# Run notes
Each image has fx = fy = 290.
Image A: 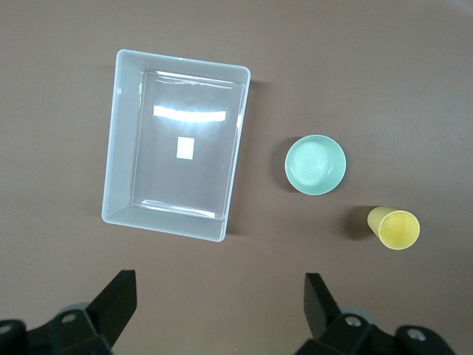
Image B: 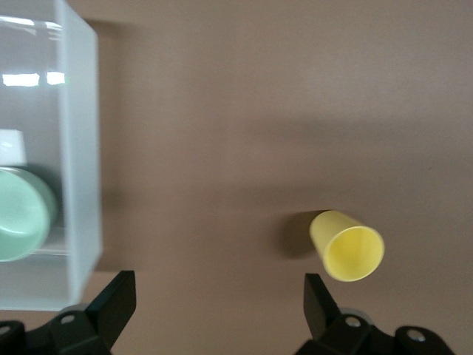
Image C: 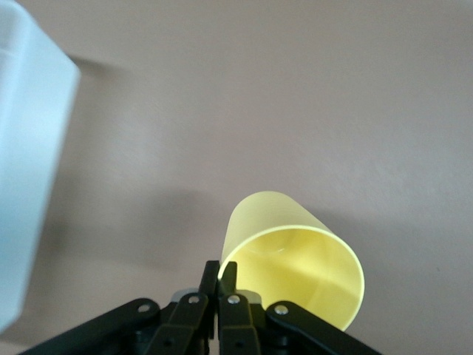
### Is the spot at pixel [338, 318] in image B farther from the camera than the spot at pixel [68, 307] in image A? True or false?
false

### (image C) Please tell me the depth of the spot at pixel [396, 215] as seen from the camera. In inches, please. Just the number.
13.7

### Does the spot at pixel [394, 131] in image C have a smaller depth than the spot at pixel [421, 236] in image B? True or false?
true

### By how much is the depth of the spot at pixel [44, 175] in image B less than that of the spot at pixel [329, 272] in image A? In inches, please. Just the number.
10.5

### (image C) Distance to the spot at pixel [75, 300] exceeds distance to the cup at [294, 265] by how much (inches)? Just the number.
4.4

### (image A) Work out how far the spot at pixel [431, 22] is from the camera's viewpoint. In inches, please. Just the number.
22.1

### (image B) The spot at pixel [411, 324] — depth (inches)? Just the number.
19.7

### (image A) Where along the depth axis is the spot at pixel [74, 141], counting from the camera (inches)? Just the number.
24.8

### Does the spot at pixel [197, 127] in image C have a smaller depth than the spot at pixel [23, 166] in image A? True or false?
true

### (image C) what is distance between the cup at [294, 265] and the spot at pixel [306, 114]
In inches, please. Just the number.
7.6

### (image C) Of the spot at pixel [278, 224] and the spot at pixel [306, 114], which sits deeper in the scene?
spot at pixel [306, 114]

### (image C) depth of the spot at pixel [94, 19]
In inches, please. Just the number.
12.9

